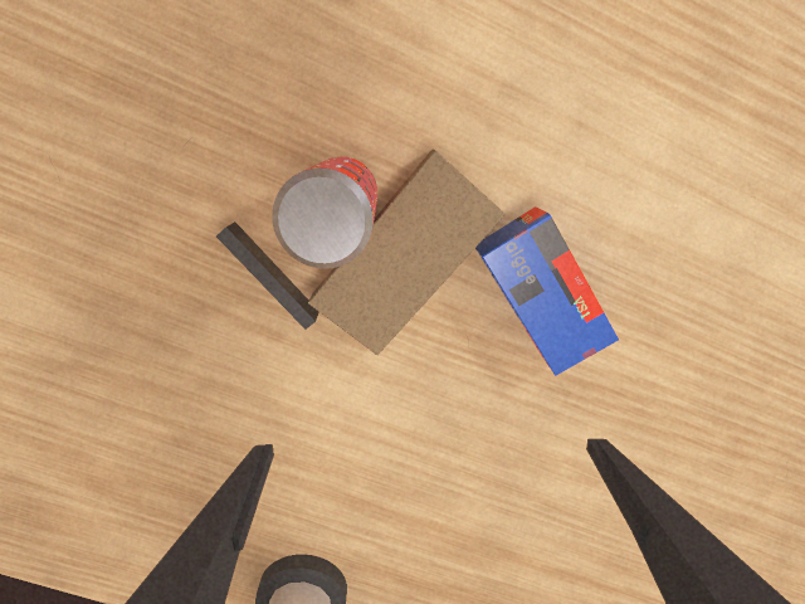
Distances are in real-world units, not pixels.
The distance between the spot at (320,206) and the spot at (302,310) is 15.0cm.
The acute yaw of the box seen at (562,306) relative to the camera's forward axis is 28°.
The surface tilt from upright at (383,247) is 90°.
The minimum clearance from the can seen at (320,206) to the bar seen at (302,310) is 5.4cm.
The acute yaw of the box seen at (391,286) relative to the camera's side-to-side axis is 50°.
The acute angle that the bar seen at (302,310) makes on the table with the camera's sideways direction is 51°.
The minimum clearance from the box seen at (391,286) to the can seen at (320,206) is 0.5cm.
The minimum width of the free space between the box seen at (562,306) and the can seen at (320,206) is 8.5cm.
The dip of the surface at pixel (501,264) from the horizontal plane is 0°.
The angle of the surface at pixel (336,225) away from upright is 90°.
